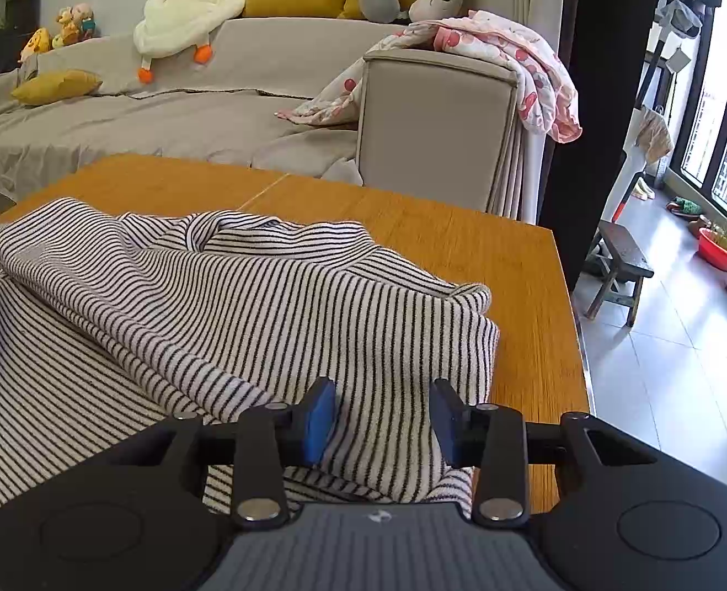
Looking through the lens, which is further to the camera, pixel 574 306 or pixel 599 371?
pixel 574 306

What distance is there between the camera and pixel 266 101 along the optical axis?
1.033 metres

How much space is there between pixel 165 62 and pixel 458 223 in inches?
58.13

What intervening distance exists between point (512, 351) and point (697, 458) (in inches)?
39.91

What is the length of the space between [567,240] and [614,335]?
0.340 m

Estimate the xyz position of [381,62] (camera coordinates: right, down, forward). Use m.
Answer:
(0.024, -0.357, 0.555)

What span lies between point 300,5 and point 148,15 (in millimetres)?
692

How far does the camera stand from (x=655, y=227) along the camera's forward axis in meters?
1.979

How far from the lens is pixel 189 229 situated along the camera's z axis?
0.246m

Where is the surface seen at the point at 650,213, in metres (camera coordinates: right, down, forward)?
(1.887, -0.543, 2.188)

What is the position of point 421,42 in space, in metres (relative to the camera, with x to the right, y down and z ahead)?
(0.100, -0.457, 0.635)

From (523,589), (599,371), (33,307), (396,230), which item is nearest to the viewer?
(523,589)

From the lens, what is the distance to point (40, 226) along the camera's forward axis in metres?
0.187

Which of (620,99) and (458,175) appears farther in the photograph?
(620,99)

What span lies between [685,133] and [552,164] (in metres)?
2.953

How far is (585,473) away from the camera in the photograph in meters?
0.059

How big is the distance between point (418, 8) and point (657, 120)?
885mm

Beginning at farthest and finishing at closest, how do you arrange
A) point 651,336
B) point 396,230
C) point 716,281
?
point 716,281, point 651,336, point 396,230

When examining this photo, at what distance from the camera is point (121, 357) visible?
0.141 metres

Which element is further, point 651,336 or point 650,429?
point 651,336

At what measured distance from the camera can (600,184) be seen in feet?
3.360

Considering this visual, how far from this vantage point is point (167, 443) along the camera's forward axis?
3.03 inches

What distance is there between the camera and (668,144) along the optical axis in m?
1.096
